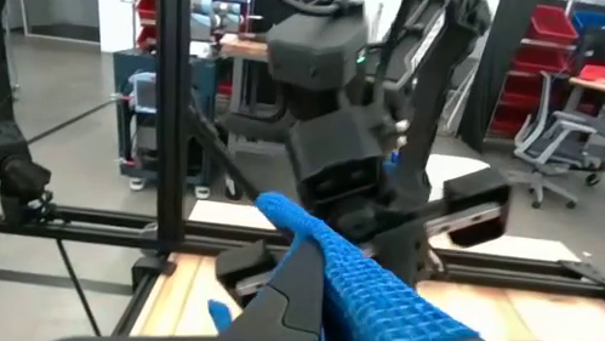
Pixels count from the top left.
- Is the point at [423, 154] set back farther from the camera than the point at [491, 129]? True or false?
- false
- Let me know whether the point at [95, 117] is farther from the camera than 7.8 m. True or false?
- false
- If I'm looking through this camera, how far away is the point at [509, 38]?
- approximately 3.74 m
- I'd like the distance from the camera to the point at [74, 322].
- approximately 1.44 m
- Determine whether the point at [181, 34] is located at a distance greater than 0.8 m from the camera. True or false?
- false
